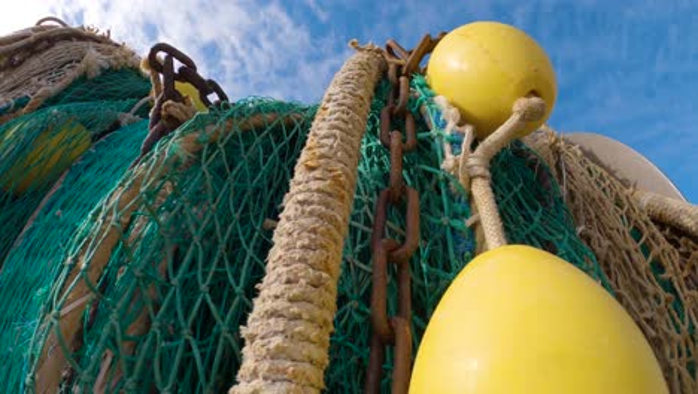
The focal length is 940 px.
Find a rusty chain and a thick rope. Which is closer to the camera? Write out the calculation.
Rusty chain: at (173, 93), depth ≈ 177.0 cm
Thick rope: at (482, 166), depth ≈ 141.3 cm
Comparison: 141.3 < 177.0
Closer: thick rope
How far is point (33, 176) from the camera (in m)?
1.967
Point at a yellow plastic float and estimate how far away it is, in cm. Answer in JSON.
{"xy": [491, 73], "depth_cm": 150.9}
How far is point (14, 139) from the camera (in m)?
1.958
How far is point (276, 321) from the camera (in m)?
1.122
